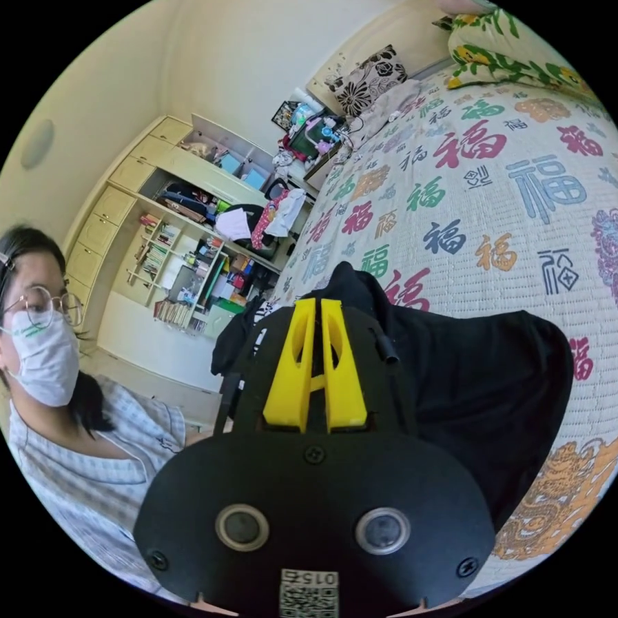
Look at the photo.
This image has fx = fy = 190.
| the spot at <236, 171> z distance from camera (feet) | 8 |
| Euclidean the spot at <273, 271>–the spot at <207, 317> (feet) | 3 |
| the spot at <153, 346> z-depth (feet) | 8 |
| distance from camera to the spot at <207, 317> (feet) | 7 |
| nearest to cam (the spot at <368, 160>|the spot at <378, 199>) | spot at <378, 199> |
